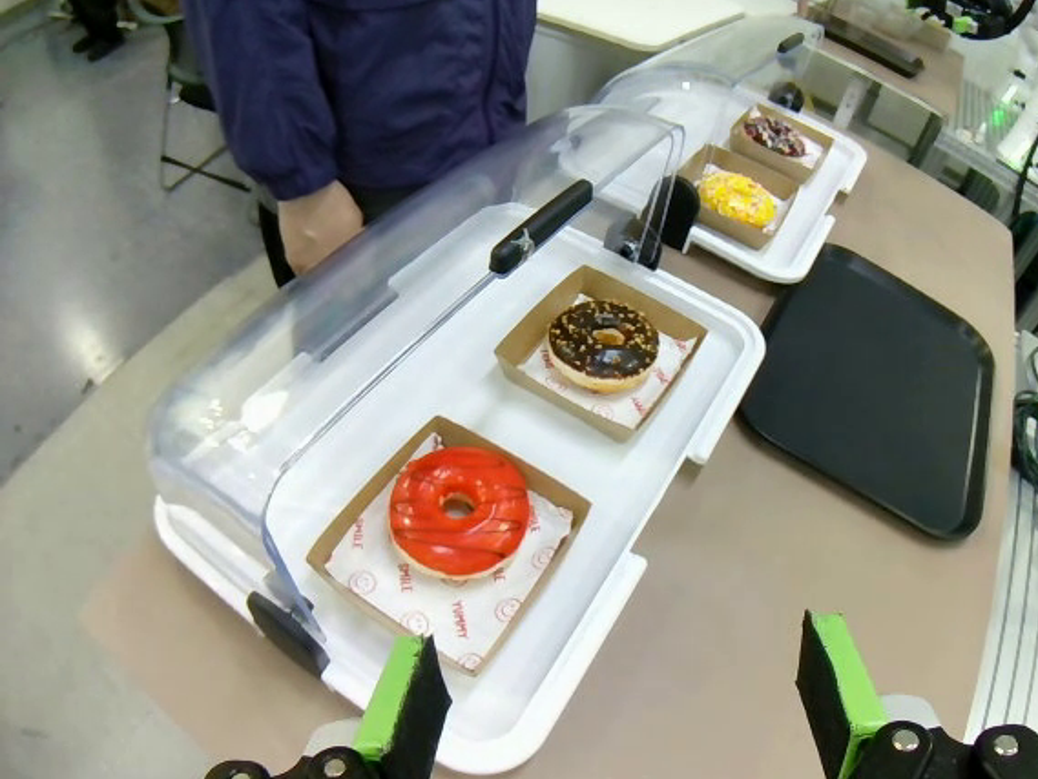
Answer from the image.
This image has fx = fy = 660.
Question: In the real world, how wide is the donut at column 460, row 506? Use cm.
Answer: 9.1 cm

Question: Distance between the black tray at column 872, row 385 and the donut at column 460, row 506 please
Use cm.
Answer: 42.6 cm

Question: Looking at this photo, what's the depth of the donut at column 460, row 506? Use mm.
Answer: 432 mm

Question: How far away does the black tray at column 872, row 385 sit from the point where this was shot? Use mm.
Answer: 618 mm

